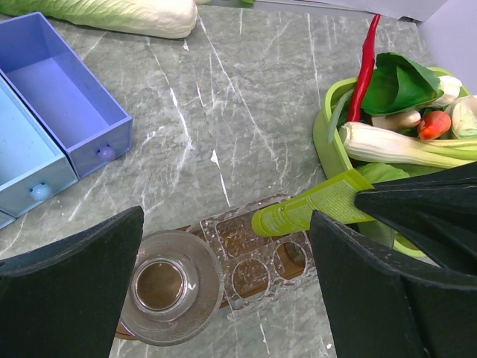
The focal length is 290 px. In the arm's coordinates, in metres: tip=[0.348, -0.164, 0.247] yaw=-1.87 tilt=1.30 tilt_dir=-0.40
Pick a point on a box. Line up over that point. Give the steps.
Box: at (75, 108)
Spot straight below the gripper: (187, 249)
Error right in the image ≈ -0.139 m
Error up in the image ≈ 0.185 m
Image right, in the arm's axes = (cos(yaw), sin(yaw)) = (cos(-1.87), sin(-1.87)) = (-0.295, -0.956)
Image up, in the arm's axes = (-sin(yaw), cos(yaw)) = (0.956, -0.295)
Move = error right × image right + error up × image up = -0.139 × (-0.295, -0.956) + 0.185 × (0.956, -0.295) = (0.218, 0.078) m
New position = tip + move = (0.348, -0.164) + (0.218, 0.078) = (0.566, -0.086) m
Distance to move = √(0.218² + 0.078²) = 0.232 m
Lined up before moving (within 0.02 m)? 0.232 ≥ 0.02, so no
